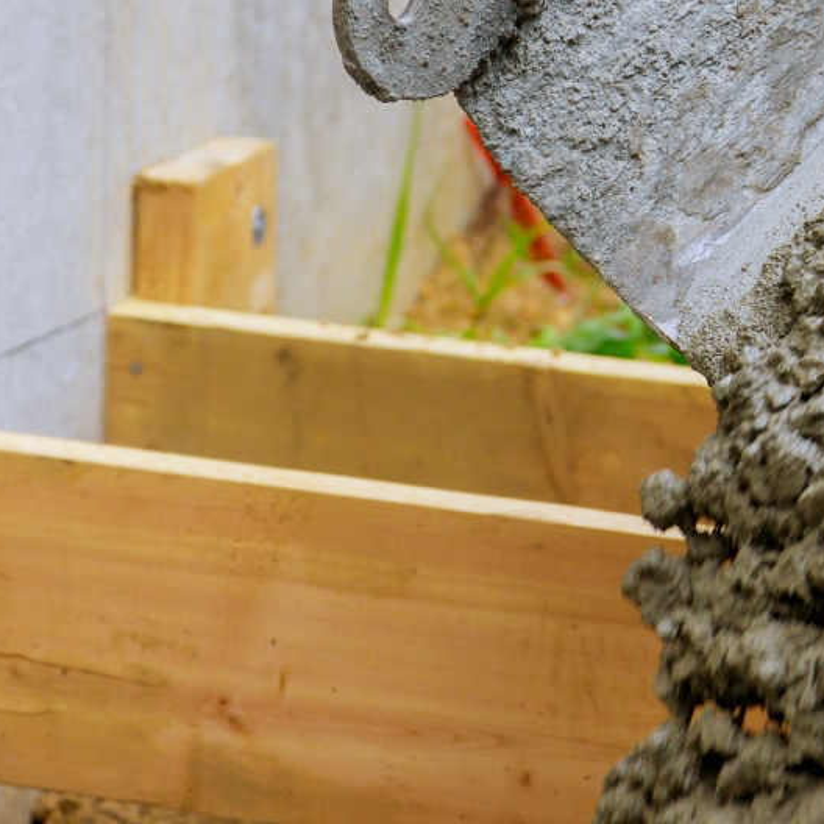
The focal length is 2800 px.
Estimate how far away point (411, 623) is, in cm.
192.7
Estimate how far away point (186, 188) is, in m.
2.438
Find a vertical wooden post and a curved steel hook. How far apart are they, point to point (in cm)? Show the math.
Vertical wooden post: at (209, 227), depth ≈ 248.6 cm
Curved steel hook: at (433, 13), depth ≈ 176.0 cm
Gap across the image ≈ 27.7 cm
Depth gap = 248.6 − 176.0 = 72.6 cm
Distance = √(gap across the image² + depth gap²) = √(27.7² + 72.6²) = 77.7 cm
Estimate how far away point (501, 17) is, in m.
1.795
